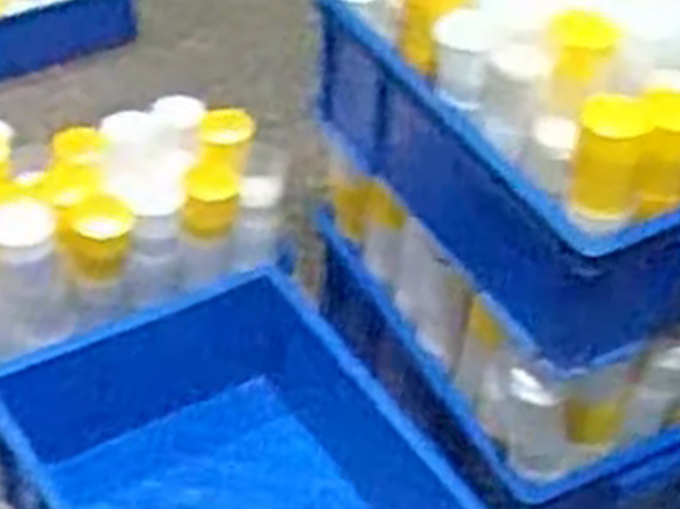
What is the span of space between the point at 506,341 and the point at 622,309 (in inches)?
4.54

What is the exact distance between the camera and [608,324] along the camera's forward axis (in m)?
1.21

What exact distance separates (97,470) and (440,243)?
0.43 m

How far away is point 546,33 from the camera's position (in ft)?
3.89

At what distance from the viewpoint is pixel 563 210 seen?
1.18m

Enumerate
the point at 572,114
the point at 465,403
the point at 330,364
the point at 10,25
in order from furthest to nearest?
1. the point at 10,25
2. the point at 330,364
3. the point at 465,403
4. the point at 572,114

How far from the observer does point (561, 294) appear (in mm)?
1200

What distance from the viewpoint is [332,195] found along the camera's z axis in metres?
1.54

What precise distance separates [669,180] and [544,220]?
0.359ft

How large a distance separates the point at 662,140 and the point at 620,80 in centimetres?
8.6

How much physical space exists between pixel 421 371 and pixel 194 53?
751 millimetres

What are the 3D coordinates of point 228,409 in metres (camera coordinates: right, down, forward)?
(-0.116, 0.162, 1.506)

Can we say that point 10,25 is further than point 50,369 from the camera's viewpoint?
Yes

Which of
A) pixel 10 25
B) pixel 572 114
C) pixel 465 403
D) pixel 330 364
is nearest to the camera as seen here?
pixel 572 114

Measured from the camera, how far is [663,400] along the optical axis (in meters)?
1.33

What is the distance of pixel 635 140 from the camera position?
1.13 metres

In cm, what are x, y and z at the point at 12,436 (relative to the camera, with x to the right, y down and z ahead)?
(-32.9, 18.4, 148.0)

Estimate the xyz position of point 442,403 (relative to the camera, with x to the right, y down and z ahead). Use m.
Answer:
(0.103, 0.151, 1.438)

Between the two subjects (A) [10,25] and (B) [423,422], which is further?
(A) [10,25]

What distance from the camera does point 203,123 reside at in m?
1.60

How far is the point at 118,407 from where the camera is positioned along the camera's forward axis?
1.50 metres

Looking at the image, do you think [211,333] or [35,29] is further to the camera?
[35,29]

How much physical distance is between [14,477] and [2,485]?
1.5 centimetres
